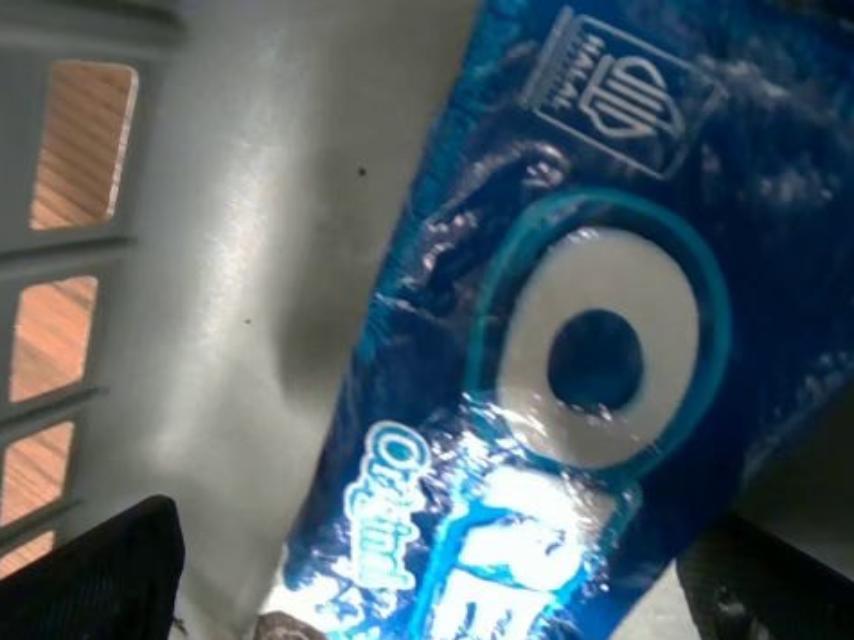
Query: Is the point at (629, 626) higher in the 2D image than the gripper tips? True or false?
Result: False
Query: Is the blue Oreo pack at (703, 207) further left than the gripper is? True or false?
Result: False
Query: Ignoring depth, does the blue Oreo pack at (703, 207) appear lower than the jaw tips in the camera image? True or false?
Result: False
